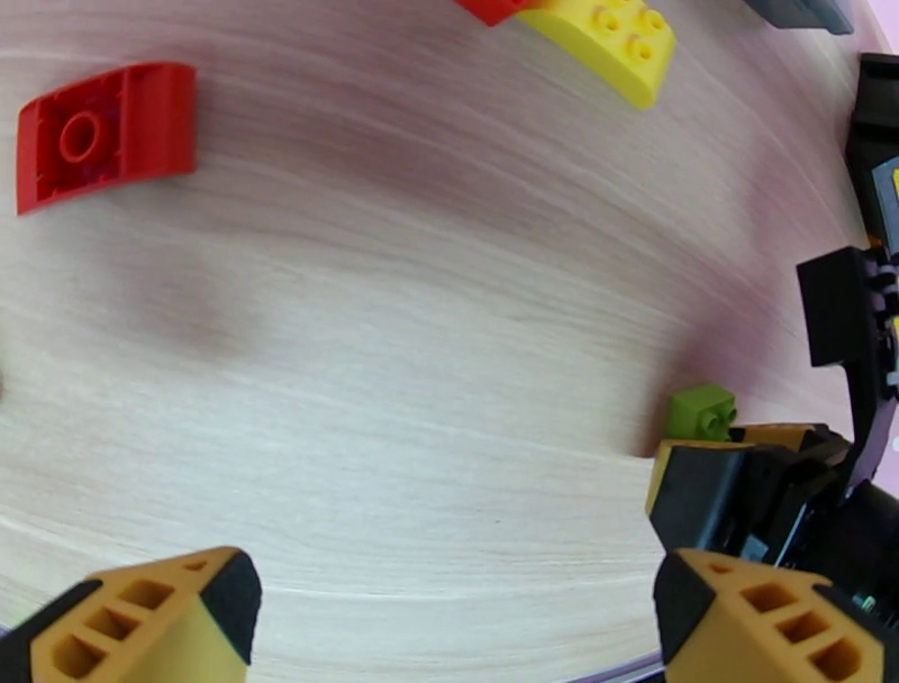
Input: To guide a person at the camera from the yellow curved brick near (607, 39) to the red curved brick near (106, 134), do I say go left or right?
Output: left
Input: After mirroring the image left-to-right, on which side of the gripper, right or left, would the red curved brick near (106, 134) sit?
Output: right
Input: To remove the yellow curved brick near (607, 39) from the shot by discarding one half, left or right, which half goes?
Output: right
